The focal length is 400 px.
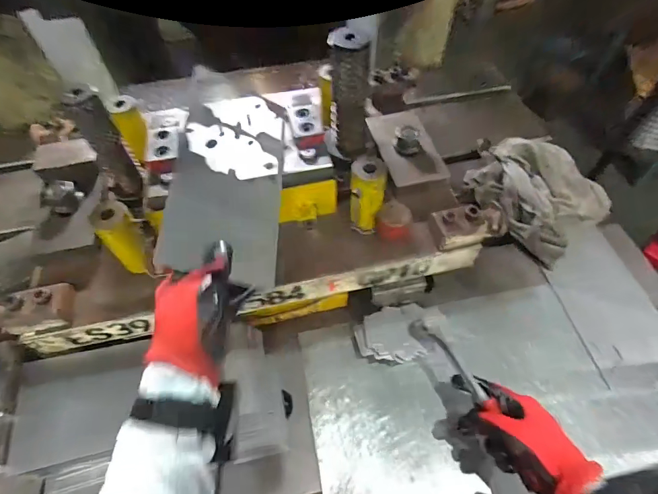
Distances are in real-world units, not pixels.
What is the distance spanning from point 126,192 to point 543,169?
678 mm

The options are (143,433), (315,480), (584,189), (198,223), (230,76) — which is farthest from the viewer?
(230,76)

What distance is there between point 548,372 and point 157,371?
504mm

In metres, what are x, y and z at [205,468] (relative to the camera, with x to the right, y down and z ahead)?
(-0.097, 0.174, 0.314)

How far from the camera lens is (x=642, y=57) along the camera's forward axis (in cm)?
208.0

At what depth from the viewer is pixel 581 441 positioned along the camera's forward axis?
0.510 m

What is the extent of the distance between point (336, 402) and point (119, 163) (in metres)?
0.422

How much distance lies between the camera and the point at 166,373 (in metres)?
0.312

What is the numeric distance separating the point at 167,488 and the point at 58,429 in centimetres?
29.6

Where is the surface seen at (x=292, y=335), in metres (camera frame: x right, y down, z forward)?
(-0.052, 0.127, 0.569)

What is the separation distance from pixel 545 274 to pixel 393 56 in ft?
2.035

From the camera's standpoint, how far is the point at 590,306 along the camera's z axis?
0.593 meters

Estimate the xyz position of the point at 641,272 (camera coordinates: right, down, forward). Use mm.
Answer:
(510, 42, 649)

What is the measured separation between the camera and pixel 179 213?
1.290ft

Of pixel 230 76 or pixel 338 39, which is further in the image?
pixel 230 76

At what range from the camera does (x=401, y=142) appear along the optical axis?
0.589 m

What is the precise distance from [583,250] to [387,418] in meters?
0.415

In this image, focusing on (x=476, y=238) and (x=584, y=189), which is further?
(x=584, y=189)

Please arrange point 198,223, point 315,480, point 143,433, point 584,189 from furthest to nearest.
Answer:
point 584,189 → point 315,480 → point 198,223 → point 143,433

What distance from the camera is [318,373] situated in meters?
0.556

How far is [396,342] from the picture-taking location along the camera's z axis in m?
0.544

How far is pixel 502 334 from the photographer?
573 millimetres

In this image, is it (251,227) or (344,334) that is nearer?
(251,227)
